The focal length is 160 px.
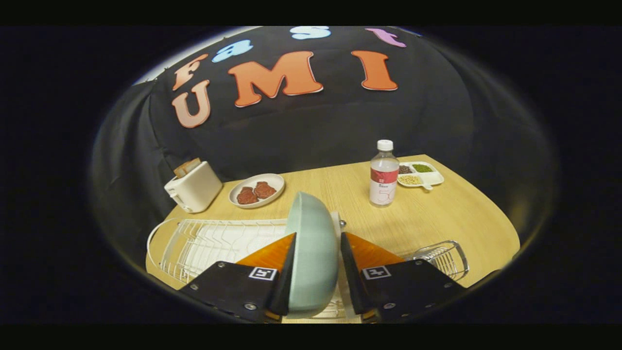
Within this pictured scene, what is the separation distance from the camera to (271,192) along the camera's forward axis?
453 millimetres

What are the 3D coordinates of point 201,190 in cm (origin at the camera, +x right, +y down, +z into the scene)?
(-39.2, 3.7, 45.5)

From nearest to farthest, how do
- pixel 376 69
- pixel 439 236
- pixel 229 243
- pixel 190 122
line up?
pixel 439 236 → pixel 229 243 → pixel 376 69 → pixel 190 122

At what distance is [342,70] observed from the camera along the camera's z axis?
42.6cm

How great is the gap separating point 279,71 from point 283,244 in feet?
2.010

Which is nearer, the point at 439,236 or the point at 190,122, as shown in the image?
the point at 439,236

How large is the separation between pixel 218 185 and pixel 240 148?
200 millimetres

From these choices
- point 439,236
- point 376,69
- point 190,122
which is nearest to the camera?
point 439,236

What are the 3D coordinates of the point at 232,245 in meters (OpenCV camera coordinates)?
(-0.180, 0.162, 0.290)

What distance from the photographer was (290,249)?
0.111m

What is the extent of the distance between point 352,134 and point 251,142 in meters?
0.407

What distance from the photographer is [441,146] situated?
0.552m

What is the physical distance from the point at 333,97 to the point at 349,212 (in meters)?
0.448

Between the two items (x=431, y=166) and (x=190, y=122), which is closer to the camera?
(x=431, y=166)

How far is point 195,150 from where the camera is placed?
2.033 ft

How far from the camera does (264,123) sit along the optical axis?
0.560 metres

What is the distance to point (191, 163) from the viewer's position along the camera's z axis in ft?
1.471

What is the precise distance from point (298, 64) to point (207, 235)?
683 mm

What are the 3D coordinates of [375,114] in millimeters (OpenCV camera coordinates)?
(231, -287, 519)

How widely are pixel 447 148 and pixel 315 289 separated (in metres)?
0.843

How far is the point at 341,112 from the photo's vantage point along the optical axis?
1.715ft

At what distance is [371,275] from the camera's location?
0.066m

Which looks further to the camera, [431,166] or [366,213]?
[431,166]
